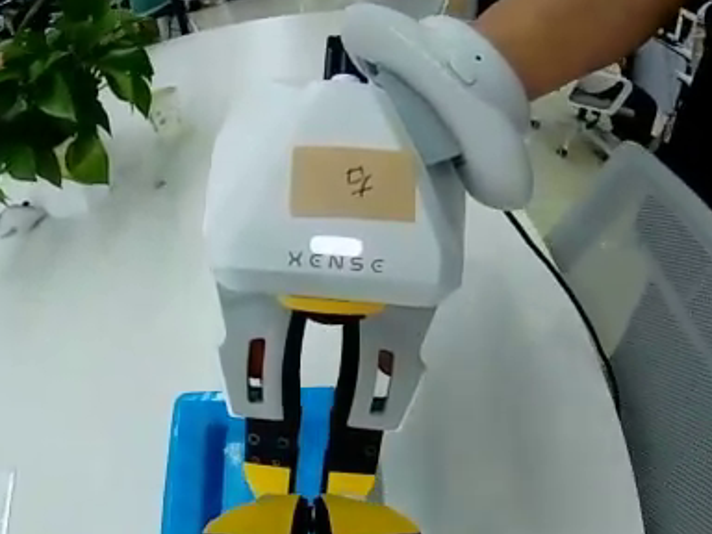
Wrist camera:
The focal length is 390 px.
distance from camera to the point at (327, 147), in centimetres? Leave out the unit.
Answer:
8.4
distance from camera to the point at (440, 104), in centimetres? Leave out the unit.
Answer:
8.8
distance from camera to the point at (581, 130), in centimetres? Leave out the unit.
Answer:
196.3
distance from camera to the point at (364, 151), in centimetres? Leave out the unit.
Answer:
8.4
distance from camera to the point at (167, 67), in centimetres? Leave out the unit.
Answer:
96.0
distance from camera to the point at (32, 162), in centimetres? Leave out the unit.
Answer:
31.4
